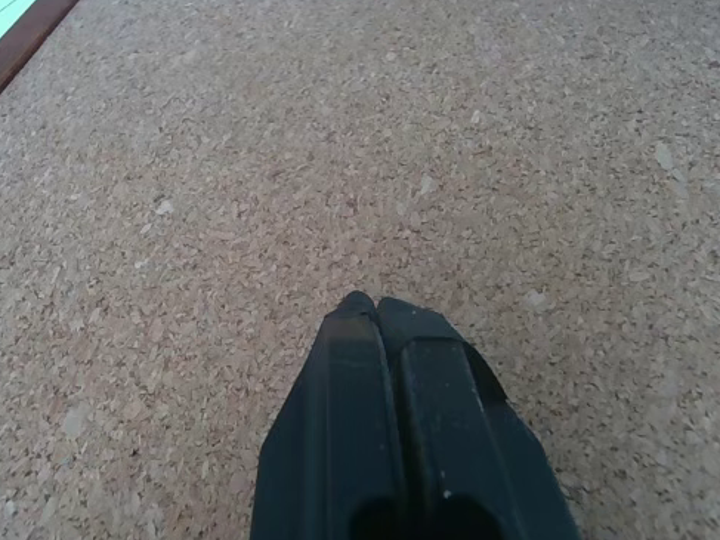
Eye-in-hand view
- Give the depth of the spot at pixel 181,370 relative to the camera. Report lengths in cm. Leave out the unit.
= 10.9
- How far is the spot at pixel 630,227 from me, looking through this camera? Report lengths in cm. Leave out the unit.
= 11.5
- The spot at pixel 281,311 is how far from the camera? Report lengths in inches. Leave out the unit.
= 4.5
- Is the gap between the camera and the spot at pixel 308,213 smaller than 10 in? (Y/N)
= Y.
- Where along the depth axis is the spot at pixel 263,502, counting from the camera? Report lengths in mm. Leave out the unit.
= 68
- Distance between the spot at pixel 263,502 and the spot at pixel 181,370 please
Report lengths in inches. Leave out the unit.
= 1.9
